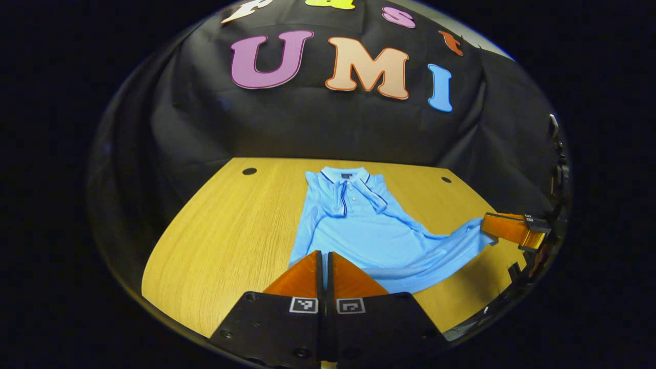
The black cloth wall at column 318, row 128 is farther from the camera than the wooden table at column 225, row 241 by 11.7 inches.
From the spot at column 445, row 189 to the black cloth wall at column 318, row 128 it is 22.2 inches.
From the viewpoint of this photo, the light blue polo shirt at column 359, row 220 is 14.5 inches away.
The front-to-back separation from the spot at column 388, row 287 back to the spot at column 251, row 117 is 12.0 inches.
